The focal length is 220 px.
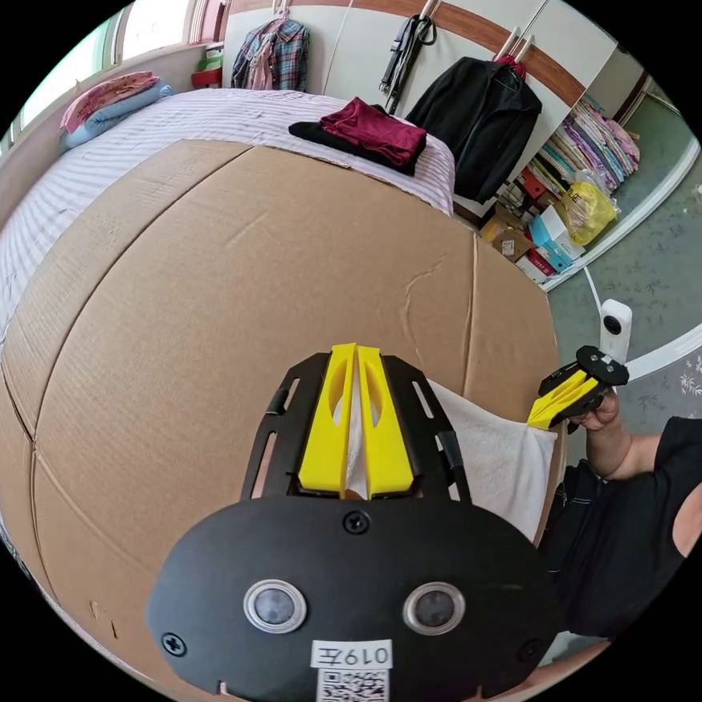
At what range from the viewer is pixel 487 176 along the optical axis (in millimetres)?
1510

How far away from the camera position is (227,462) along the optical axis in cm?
17.9

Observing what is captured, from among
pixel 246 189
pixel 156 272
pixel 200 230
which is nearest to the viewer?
pixel 156 272

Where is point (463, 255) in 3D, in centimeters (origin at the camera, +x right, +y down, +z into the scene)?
(22.6, -19.1, 39.5)

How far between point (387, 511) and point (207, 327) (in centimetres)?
24.3

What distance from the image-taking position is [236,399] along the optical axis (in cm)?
20.2

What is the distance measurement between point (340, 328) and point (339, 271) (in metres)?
0.088

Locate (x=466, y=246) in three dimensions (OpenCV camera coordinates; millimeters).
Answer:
(243, -219, 410)

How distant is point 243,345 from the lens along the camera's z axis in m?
0.218

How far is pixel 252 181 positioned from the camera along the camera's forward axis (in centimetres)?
34.0

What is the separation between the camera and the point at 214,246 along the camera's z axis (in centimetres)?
26.4

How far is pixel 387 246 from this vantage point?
0.342m

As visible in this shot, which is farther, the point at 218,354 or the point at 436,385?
the point at 436,385

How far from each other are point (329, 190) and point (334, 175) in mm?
75

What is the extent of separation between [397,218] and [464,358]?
0.937 ft

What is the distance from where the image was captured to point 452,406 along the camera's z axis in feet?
0.847

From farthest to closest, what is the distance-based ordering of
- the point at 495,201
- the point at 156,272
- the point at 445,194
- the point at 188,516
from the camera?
1. the point at 495,201
2. the point at 445,194
3. the point at 156,272
4. the point at 188,516

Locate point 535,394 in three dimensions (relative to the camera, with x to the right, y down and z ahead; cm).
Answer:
(31.7, 7.6, 30.6)

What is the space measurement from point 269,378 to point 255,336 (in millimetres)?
47

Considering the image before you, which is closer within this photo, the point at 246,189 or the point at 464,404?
the point at 464,404

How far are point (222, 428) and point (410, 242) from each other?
0.390 meters

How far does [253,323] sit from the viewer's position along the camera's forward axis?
229mm
